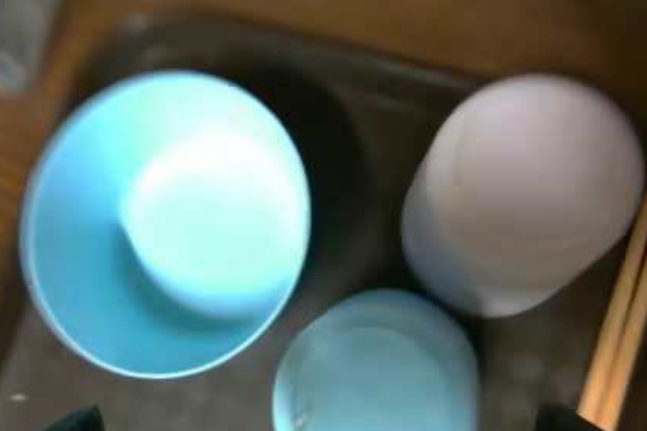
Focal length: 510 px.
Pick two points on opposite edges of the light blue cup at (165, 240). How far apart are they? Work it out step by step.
Real size ≈ 12.3 cm
Edges: (165, 73), (165, 377)
Size in the image = 377 - 73 = 304 px
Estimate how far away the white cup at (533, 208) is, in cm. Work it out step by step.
Real size ≈ 5.5 cm
Edges: (446, 122), (589, 264)
Size in the image = √((589 - 446)² + (264 - 122)²) = 202 px
Depth = focal length × real size / size in the image = 510 × 5.5 / 202 = 13.9 cm
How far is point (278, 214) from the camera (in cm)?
23.6
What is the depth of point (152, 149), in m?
0.235
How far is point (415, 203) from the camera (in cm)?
16.7
